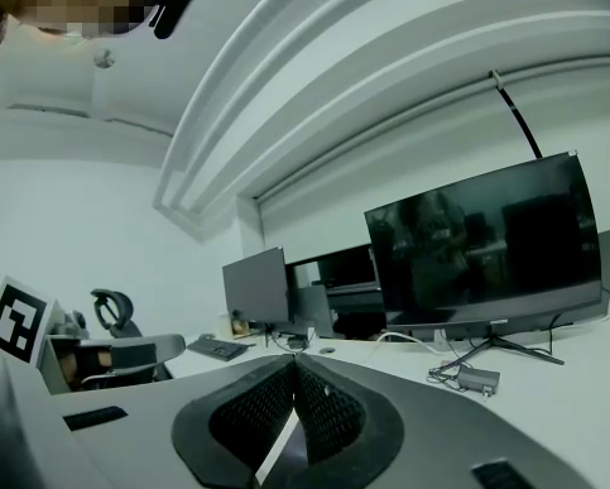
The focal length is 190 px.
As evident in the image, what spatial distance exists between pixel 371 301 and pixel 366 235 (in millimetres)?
364

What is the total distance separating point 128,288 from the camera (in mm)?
1228

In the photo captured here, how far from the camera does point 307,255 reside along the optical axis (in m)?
1.228

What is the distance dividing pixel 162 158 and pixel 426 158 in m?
2.443

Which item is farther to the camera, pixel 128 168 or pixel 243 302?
pixel 128 168

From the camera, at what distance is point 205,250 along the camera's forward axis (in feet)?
5.956

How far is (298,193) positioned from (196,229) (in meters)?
1.265

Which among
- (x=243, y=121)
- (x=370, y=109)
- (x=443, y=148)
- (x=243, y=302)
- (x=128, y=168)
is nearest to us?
(x=443, y=148)

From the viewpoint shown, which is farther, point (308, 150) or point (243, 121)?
point (243, 121)

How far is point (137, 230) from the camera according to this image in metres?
1.410

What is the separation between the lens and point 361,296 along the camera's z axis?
41.29 inches

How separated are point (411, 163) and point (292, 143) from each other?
0.644 meters

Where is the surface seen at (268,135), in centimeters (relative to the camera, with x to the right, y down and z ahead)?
(-22.7, -70.4, 114.0)

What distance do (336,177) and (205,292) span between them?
1612mm

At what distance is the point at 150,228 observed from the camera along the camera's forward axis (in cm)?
151.8

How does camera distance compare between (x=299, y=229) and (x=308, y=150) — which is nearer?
(x=308, y=150)

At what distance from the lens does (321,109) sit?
0.948m

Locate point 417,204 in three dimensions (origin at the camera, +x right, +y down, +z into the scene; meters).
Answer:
(0.292, -0.109, 0.460)

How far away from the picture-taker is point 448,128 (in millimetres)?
713

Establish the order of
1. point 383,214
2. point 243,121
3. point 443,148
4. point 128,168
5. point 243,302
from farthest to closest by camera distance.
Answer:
point 128,168 > point 243,121 > point 243,302 > point 443,148 > point 383,214

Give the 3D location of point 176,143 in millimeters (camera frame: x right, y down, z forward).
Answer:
(-797, -658, 994)

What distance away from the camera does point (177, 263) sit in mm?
1623

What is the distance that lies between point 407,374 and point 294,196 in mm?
1174
